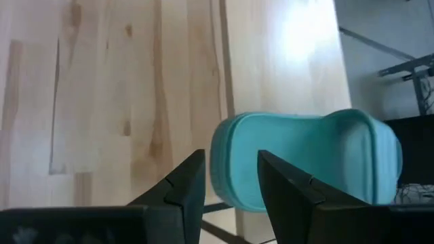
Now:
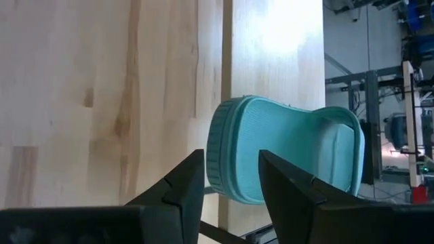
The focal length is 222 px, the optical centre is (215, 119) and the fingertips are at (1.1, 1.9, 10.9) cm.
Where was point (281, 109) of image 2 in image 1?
[284, 120]
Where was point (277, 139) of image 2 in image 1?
[283, 149]
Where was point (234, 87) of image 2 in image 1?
[238, 105]
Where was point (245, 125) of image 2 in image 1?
[242, 140]
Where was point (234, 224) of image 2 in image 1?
[251, 232]
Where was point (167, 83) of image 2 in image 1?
[192, 106]
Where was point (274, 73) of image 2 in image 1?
[283, 85]
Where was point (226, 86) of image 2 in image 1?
[230, 106]
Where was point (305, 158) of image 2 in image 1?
[325, 164]
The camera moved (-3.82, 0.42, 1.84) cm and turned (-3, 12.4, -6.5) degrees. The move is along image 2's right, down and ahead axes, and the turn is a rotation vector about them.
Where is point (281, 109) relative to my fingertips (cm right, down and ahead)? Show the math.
Same point in image 1: (284, 120)
Lens distortion: small
With the camera's turn undone = (284, 120) rotated by (3, -12.4, 6.5) degrees = (234, 113)
Parallax in x = 234 - 281 = -47 px
Pixels from centre = 234 - 215 = 19 px
Depth = (focal length * move right - pixels from centre * move ahead) / parallax = (222 * (-3.82) - 19 * 1.84) / (-47) = (-848.04 - 34.96) / (-47) = -883 / (-47) = 18.8 cm
Right of the camera = (x - centre x) * depth / focal length = (281 - 215) * 18.8 / 222 = 5.6 cm
Down from the camera = (y - centre y) * depth / focal length = (109 - 119) * 18.8 / 222 = -0.8 cm
From the fingertips = (right, down, depth) - fingertips = (5.6, -0.8, 18.8) - (1.1, 1.9, 10.9) = (4.5, -2.7, 7.9) cm
Would closing now pinch that exact spot? no
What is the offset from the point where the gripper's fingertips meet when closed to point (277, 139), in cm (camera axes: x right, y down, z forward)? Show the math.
Same point in image 1: (283, 149)
Lens distortion: small
With the camera's turn undone = (283, 149) rotated by (3, -12.4, 6.5) degrees = (230, 141)
Parallax in x = 230 - 277 = -47 px
Pixels from centre = 230 - 215 = 15 px
Depth = (focal length * move right - pixels from centre * move ahead) / parallax = (222 * (-3.82) - 15 * 1.84) / (-47) = (-848.04 - 27.6) / (-47) = -875.64 / (-47) = 18.6 cm
Right of the camera = (x - centre x) * depth / focal length = (277 - 215) * 18.6 / 222 = 5.2 cm
Down from the camera = (y - centre y) * depth / focal length = (139 - 119) * 18.6 / 222 = 1.7 cm
From the fingertips = (right, down, depth) - fingertips = (5.2, 1.7, 18.6) - (1.1, 1.9, 10.9) = (4.1, -0.2, 7.7) cm
Would closing now pinch that exact spot? no
